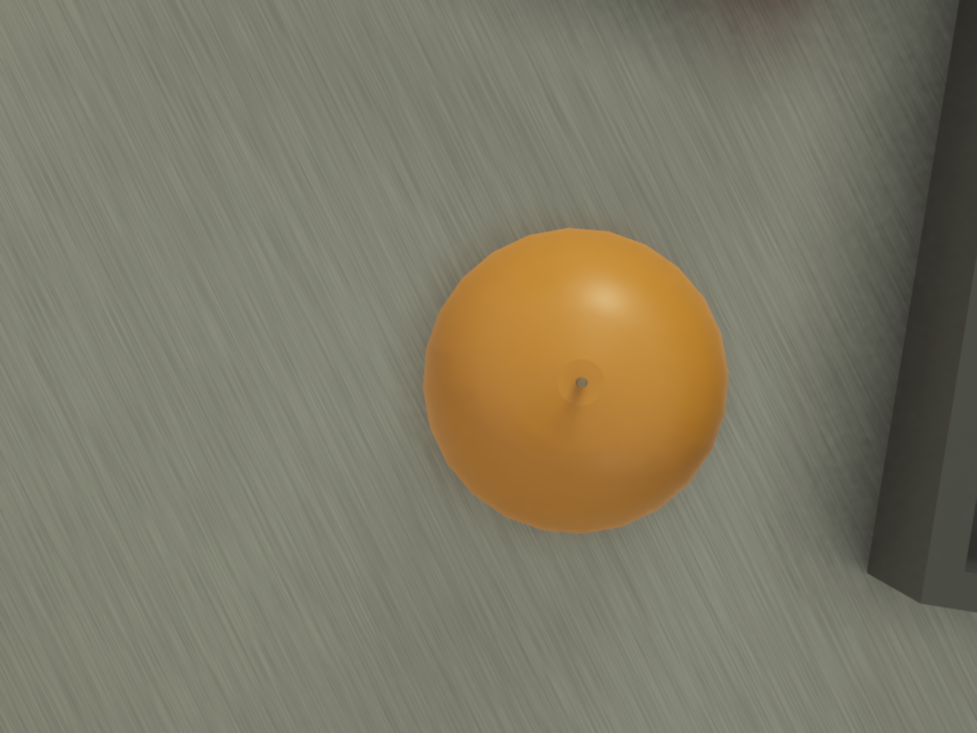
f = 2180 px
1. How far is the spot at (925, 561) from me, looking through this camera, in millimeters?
531 millimeters
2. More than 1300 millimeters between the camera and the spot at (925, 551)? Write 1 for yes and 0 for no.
0
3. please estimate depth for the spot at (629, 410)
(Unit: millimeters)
533 millimeters
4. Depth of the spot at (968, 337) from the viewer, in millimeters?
529 millimeters
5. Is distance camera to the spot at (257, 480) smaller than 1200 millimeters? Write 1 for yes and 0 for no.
1
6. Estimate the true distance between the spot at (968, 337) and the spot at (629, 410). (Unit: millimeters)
84 millimeters
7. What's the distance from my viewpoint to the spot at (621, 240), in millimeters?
556 millimeters
